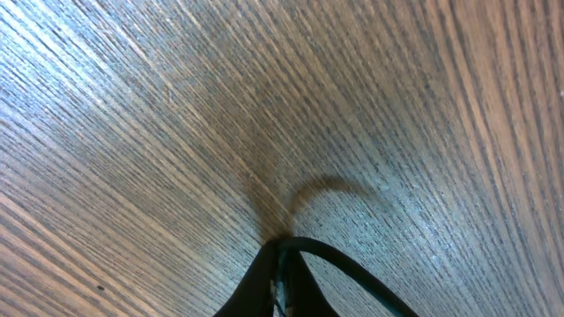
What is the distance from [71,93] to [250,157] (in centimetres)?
4.7

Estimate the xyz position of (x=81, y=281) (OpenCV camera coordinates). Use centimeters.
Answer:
(-7.2, 4.3, 10.1)

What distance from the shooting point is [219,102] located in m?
0.07

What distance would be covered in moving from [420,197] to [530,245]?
49 mm

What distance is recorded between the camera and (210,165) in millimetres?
80

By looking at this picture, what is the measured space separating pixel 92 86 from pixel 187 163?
0.03 metres

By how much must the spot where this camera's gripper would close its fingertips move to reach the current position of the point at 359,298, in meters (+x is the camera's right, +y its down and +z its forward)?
(0.030, 0.019, 0.013)

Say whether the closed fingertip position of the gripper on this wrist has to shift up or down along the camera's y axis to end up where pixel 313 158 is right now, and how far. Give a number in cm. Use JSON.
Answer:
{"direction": "up", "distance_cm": 3.4}

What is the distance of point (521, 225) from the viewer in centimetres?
9.4

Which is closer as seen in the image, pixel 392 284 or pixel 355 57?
pixel 355 57

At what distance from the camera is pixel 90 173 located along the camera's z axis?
8.1 centimetres

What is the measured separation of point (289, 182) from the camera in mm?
84

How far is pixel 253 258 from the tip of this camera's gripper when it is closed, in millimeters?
9

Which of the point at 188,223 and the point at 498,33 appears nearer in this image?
the point at 498,33

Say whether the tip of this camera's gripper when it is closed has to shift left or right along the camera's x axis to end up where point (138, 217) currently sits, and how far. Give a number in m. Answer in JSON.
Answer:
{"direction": "left", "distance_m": 0.044}

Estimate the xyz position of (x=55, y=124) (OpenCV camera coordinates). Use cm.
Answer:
(-5.9, -0.9, 7.3)

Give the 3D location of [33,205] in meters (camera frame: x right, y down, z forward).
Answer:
(-0.075, 0.014, 0.085)

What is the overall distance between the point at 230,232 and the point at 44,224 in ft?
0.19

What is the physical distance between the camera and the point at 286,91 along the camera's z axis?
0.233 ft

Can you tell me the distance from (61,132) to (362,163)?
0.08m

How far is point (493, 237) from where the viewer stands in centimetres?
9.6

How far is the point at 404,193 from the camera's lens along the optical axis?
0.09m

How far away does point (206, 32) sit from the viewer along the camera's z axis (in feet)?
0.21

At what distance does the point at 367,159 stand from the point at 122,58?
0.07 metres
